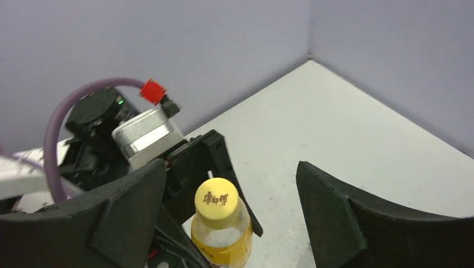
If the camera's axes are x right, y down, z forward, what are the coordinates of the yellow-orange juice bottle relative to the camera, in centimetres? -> [-1.0, 6.6, 17.1]
